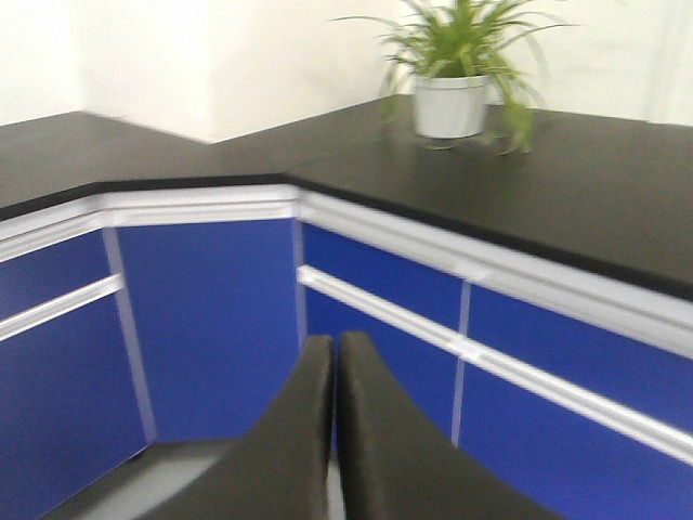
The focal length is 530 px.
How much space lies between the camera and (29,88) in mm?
1532

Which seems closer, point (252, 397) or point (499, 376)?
point (499, 376)

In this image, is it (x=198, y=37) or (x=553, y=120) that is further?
(x=553, y=120)

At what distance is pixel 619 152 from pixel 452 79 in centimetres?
36.3

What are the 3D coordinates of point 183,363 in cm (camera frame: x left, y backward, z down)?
(33.6, -121.2, 29.0)

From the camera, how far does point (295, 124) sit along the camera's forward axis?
4.561 feet

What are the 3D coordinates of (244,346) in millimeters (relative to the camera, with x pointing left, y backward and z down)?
(197, -1193, 247)

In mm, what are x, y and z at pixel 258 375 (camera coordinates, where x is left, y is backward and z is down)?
(170, -1230, 322)

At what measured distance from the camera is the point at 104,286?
3.603ft

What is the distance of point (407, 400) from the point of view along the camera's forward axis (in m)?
0.087

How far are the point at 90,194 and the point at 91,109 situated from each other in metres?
0.676

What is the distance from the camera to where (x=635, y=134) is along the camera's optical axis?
1.107 meters

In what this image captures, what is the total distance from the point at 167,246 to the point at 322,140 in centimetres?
42.0

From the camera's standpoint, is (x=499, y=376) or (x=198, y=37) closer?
(x=499, y=376)

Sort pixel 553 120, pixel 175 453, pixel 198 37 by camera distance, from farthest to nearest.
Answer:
pixel 175 453, pixel 553 120, pixel 198 37

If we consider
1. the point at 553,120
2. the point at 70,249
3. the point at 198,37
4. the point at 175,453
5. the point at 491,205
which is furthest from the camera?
the point at 175,453

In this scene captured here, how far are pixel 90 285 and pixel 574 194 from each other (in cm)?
91.1

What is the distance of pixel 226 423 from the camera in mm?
1293

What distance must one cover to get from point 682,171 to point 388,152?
1.712 ft

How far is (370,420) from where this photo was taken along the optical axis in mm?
81

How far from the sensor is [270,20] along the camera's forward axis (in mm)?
1262

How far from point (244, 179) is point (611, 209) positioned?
638 mm

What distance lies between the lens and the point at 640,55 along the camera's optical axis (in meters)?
1.248
